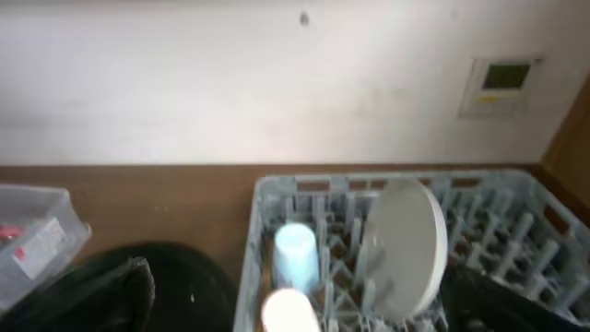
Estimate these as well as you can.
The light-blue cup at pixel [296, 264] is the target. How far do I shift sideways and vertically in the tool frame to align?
The in-plane displacement from the gripper axis to the light-blue cup at pixel [296, 264] amounts to 4 mm to the right and 219 mm down.

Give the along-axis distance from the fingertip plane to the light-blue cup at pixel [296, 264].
241 mm or so.

